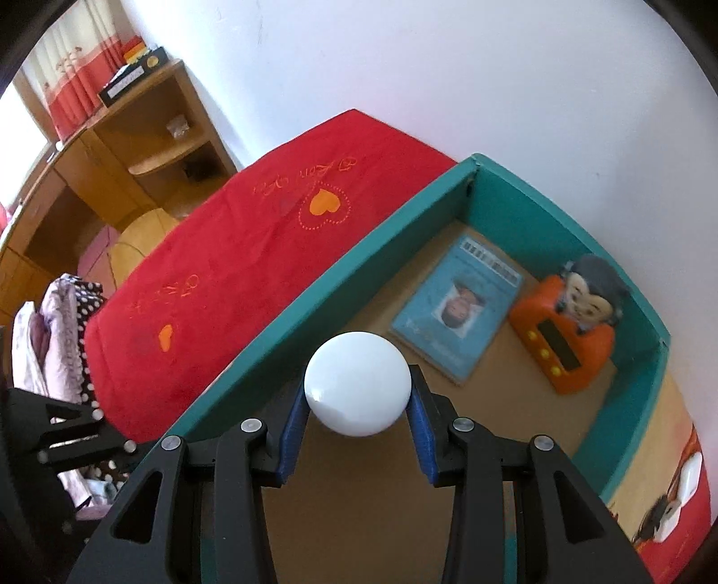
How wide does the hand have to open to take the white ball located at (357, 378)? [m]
About 0.040m across.
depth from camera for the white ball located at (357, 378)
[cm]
Somewhere near 9.6cm.
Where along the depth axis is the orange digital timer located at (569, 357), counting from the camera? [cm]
Its depth is about 11.4cm.
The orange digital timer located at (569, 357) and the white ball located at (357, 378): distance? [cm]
Around 11.5cm, point to point.
